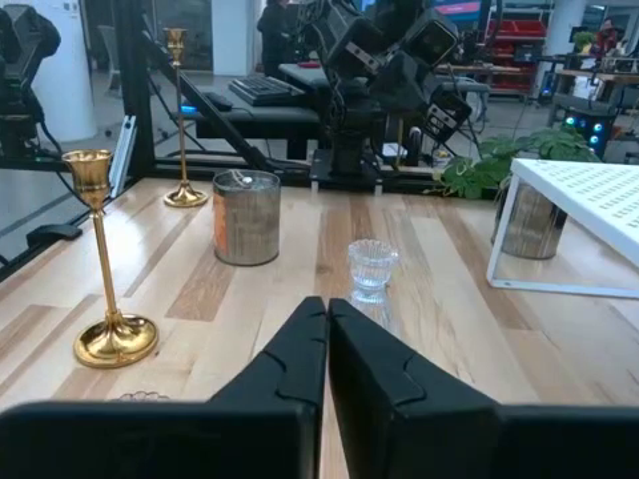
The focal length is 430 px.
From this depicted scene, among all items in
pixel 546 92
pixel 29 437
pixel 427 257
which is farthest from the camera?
pixel 546 92

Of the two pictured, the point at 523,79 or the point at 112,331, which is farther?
the point at 523,79

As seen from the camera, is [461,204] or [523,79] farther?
[523,79]

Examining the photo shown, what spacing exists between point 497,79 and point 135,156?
3.822 metres

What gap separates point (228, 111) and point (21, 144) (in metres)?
0.468

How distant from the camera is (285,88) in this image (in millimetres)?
1241

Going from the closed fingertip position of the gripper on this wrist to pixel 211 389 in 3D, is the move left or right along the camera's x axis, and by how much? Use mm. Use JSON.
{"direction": "left", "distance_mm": 82}

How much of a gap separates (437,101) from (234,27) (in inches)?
142.86

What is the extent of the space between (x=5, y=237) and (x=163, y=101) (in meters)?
0.336

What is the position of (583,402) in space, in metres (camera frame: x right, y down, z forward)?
(0.195, 0.121, 0.334)

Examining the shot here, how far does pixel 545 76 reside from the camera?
3.768 m

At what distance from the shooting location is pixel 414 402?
59 mm

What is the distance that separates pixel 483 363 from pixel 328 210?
36.7 centimetres

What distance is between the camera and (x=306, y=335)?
0.081 m

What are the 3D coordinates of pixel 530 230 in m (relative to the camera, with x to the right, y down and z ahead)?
(0.254, -0.010, 0.544)

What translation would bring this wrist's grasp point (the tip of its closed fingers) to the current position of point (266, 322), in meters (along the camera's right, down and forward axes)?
(-0.051, 0.058, 0.286)

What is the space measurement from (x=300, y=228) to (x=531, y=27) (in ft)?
12.929

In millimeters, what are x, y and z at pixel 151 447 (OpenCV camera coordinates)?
(-14, 17, 35)

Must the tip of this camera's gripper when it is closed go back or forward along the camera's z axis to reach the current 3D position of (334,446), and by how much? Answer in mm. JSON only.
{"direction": "forward", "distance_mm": 169}

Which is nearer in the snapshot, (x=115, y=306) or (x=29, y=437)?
(x=29, y=437)

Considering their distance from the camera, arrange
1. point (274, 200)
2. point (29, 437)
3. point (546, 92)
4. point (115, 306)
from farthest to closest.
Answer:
point (546, 92) → point (274, 200) → point (115, 306) → point (29, 437)

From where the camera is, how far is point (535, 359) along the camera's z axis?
376 millimetres

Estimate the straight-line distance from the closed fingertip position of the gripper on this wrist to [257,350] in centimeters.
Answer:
26.5

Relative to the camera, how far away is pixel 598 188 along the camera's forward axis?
0.356 metres

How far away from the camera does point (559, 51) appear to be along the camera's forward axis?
3.705 meters

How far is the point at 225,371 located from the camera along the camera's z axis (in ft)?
1.088

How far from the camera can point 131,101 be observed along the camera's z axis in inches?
27.86
